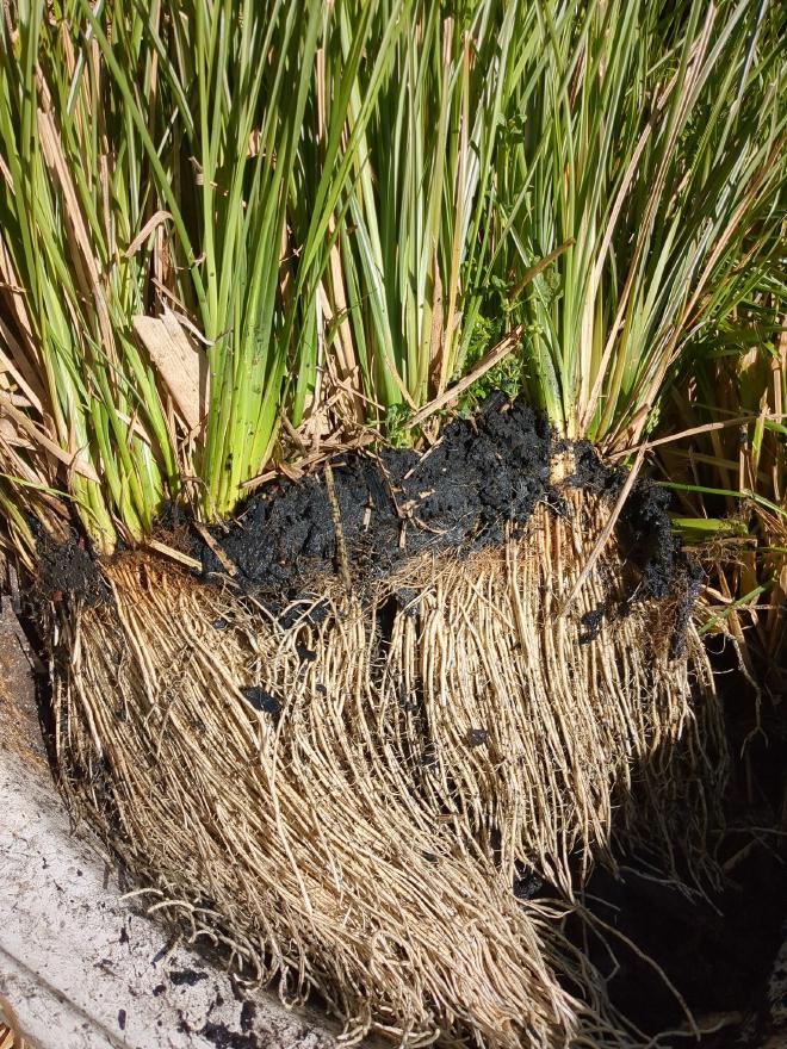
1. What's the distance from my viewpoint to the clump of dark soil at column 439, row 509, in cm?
51.8
